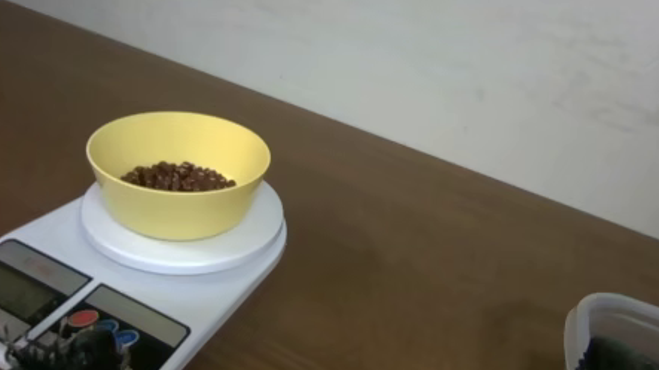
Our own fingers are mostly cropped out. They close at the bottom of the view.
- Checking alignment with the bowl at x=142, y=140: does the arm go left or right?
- left
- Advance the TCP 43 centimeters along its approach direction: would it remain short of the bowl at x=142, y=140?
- nope
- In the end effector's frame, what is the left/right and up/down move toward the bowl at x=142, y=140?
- 16.3 centimeters to the left, 5.4 centimeters down
